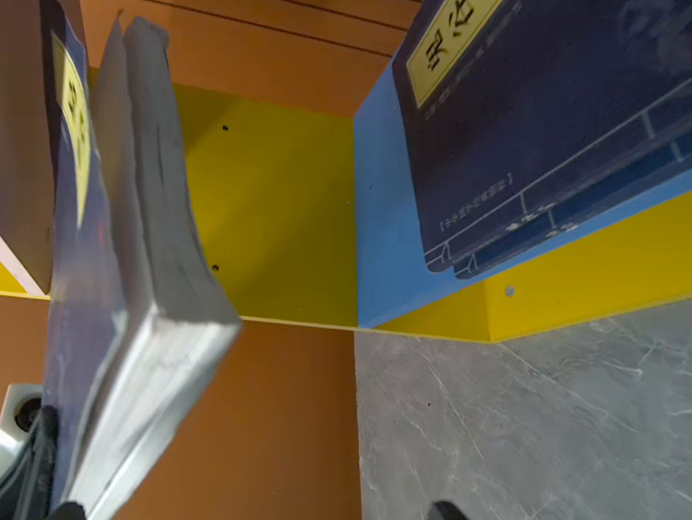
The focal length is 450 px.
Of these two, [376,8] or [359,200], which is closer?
[359,200]

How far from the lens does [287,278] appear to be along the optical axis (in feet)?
1.279

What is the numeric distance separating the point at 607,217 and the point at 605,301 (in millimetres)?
194

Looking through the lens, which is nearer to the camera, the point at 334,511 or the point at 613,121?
the point at 613,121

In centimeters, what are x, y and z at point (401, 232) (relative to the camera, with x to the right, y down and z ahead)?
(3.7, -1.9, 35.3)

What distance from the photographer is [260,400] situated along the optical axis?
69.5 cm

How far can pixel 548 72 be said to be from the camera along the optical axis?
7.53 inches

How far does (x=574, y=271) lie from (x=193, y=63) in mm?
469

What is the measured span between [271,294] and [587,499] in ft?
0.879

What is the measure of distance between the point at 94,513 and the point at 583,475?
0.357 m

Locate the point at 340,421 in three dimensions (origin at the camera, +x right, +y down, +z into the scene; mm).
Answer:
(-16, 245, 735)

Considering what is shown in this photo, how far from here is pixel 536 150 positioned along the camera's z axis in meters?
0.196

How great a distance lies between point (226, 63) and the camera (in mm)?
556

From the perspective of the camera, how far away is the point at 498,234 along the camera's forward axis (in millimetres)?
217

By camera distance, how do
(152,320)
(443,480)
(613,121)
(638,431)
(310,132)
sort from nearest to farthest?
(152,320), (613,121), (638,431), (310,132), (443,480)

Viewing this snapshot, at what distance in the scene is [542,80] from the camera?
0.194 meters

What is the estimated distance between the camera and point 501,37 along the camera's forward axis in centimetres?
21.2
